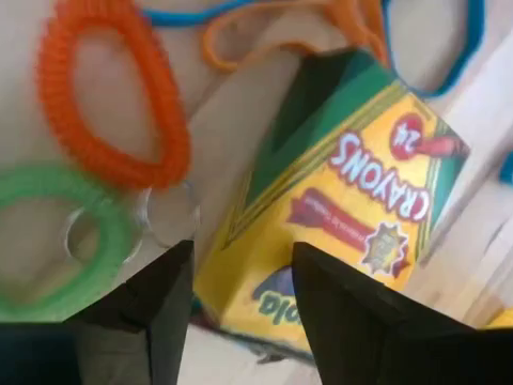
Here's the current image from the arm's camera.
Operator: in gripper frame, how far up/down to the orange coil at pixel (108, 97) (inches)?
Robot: Go 1.8in up.
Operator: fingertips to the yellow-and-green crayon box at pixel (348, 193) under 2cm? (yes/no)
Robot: no
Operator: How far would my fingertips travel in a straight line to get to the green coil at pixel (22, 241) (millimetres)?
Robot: 68mm away.
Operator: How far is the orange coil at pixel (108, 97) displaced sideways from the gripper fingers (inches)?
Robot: Roughly 1.7in left.
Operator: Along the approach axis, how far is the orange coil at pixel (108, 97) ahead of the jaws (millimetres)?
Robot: 9mm more.
